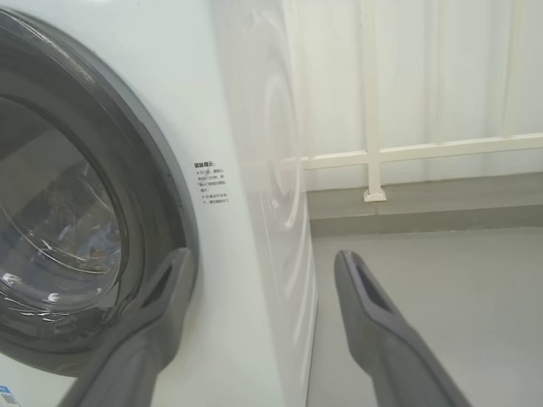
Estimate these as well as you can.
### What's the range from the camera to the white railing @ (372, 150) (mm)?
1253 mm.

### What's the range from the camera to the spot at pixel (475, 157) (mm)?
1298 mm.

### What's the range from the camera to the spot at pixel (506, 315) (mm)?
783 mm.

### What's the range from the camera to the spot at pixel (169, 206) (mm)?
348 mm.

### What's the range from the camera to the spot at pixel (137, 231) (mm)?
372 mm.

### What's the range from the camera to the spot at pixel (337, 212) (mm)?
1232 mm.

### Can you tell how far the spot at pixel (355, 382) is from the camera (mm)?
674 mm.

